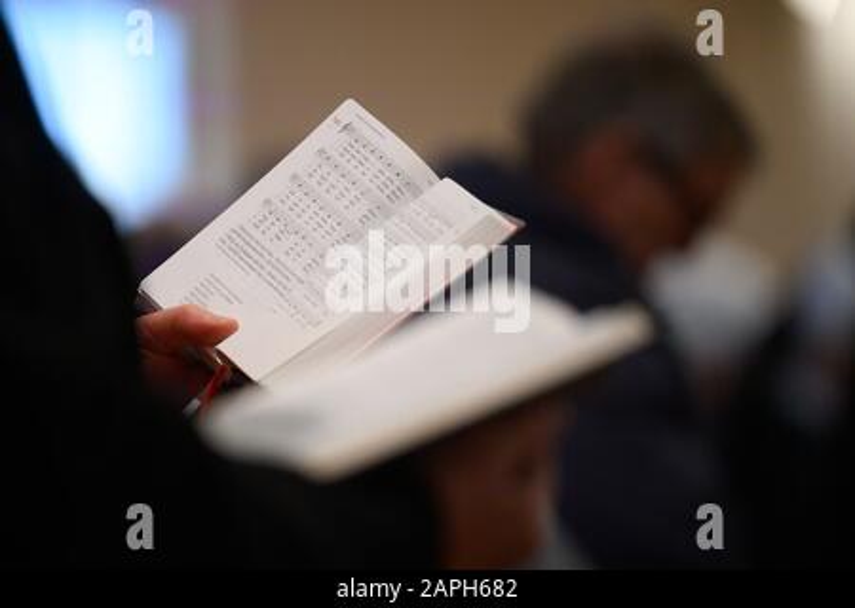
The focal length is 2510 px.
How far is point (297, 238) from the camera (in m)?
1.86
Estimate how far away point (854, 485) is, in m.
4.19
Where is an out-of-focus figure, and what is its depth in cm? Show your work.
Location: (599, 253)
Edges: (614, 37), (641, 565)
Span in pixels = √((641 − 614)² + (565 − 37)²) = 529 px
True span ≈ 70.0 cm
Depth = focal length × true span / span in pixels = 2510 × 70.0 / 529 = 332.1 cm
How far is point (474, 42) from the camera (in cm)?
210.5
